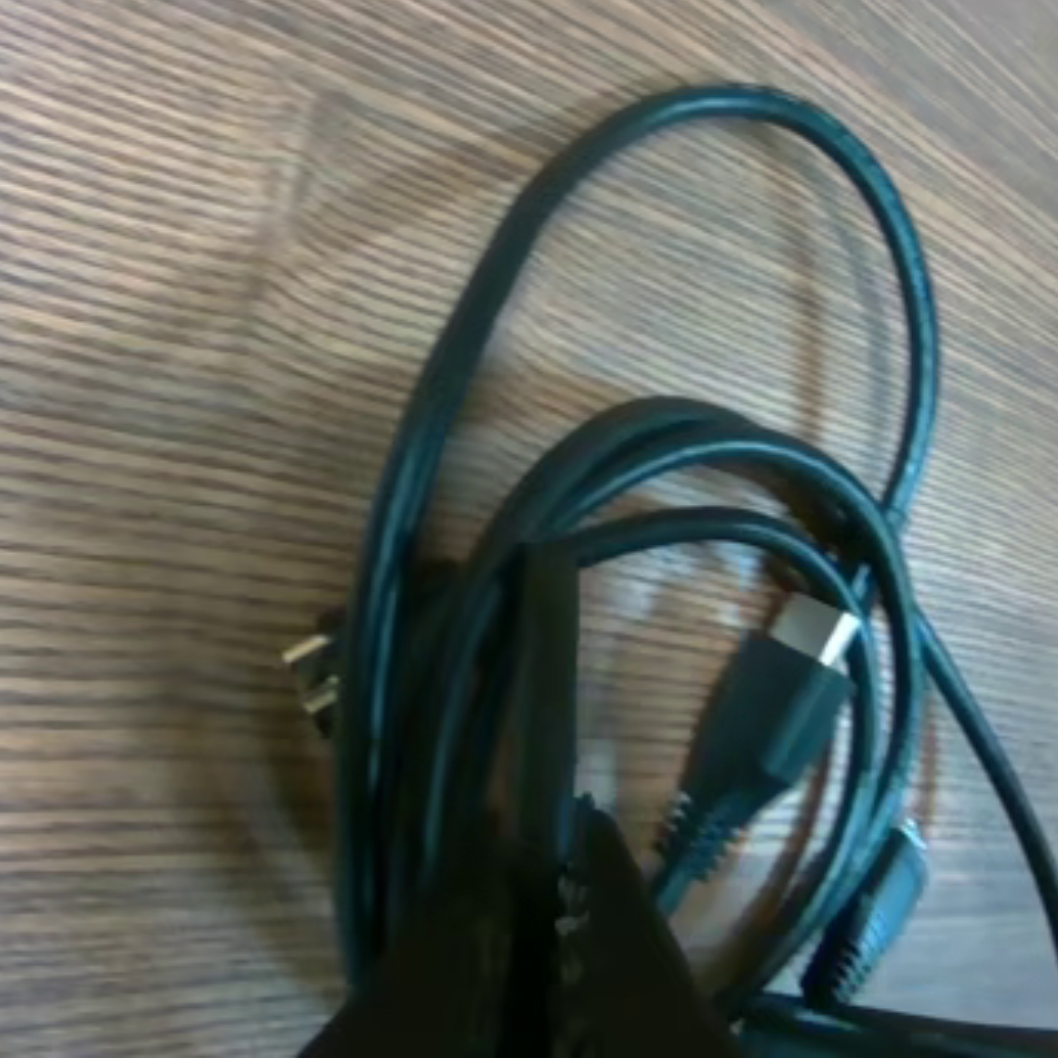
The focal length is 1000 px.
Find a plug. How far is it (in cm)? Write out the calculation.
Position in the image: (783, 691)
Opposite edges: (694, 882), (823, 604)
Size in the image = √((823 - 694)² + (882 - 604)²) = 306 px
True size ≈ 5.5 cm
Depth = focal length × true size / size in the image = 1000 × 5.5 / 306 = 18.0 cm
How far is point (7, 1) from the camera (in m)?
0.107
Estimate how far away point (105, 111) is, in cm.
11.4
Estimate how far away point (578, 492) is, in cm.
14.9
